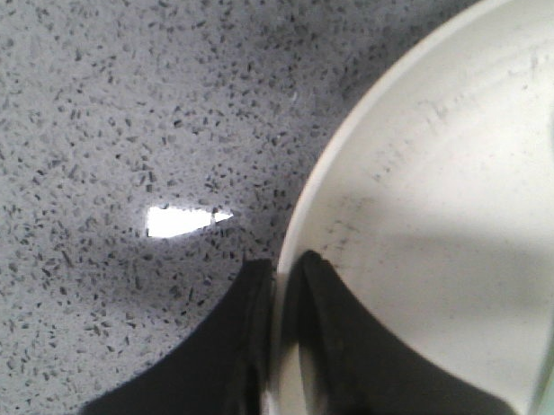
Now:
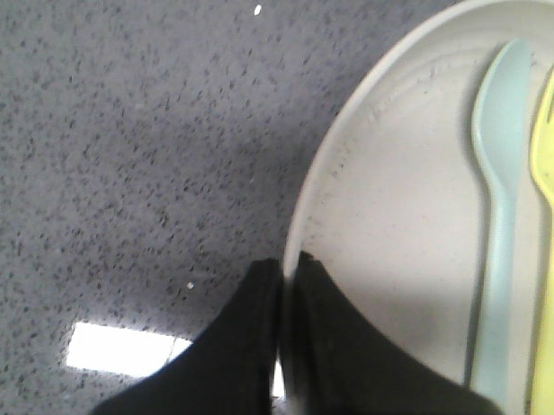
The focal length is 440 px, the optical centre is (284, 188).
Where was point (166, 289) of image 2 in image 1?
[169, 292]
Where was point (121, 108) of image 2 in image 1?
out of view
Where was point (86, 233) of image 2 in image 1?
[29, 208]
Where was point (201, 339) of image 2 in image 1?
on the gripper
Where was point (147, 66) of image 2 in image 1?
out of view
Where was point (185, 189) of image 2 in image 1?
[178, 122]
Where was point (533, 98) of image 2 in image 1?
out of view
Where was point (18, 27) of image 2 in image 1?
out of view
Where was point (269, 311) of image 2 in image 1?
on the gripper
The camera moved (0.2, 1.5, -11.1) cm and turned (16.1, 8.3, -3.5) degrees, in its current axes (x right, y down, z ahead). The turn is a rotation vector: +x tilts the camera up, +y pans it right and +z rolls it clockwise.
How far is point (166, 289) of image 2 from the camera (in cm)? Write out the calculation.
In image 1: (169, 292)
Lens distortion: small
Without the rotation = (169, 292) rotated by (-16.1, -8.3, 3.5) degrees = (67, 435)
Shift in y = 435 - 289 = 146 px
Pixels from centre = 435 - 188 = 247 px
Depth = (focal length * move down - pixels from centre * move ahead) / shift = (440 * 1.5 - 247 * (-11.1)) / 146 = (660 - (-2741.7)) / 146 = 3401.7 / 146 = 23.3 cm
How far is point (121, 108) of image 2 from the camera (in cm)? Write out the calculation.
In image 1: out of view, so can't triangulate
Depth ~ 24.5 cm
